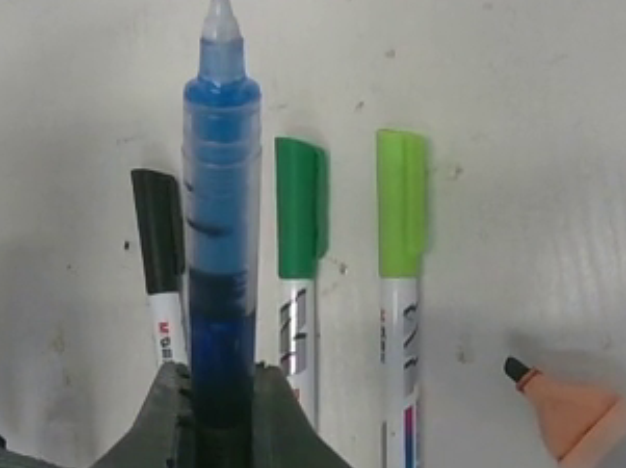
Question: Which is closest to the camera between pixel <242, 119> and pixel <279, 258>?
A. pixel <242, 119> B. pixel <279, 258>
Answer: A

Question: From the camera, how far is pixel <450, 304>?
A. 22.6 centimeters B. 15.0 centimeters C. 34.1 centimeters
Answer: A

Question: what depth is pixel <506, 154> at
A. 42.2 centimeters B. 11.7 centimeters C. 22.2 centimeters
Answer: C

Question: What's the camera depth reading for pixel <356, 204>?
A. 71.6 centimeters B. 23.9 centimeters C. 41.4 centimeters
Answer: B

